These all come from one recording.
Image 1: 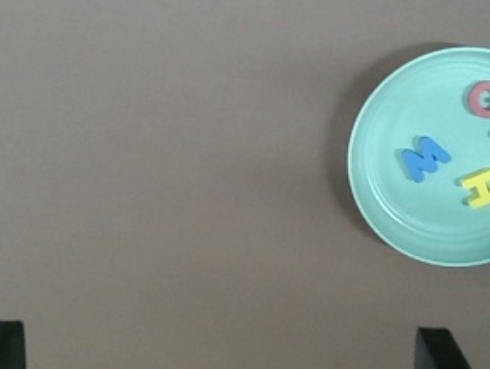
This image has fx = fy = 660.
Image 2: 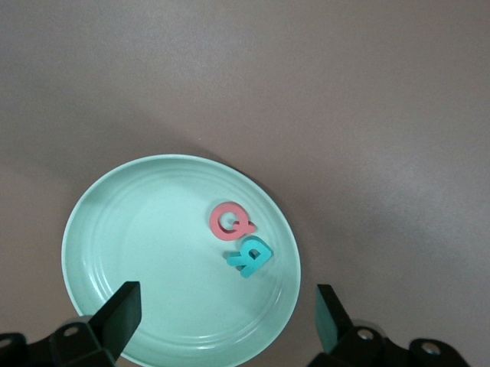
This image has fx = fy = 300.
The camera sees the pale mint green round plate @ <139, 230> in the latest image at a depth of 26.1 centimetres.
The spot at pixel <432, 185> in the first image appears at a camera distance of 60.7 centimetres.
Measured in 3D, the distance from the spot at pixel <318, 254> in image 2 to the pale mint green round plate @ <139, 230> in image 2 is 16.1 centimetres.
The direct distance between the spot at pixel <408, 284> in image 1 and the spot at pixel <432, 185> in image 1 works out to 10.3 centimetres.
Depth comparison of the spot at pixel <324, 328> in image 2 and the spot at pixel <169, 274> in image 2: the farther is the spot at pixel <169, 274> in image 2.
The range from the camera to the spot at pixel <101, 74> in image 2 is 23.6 centimetres.
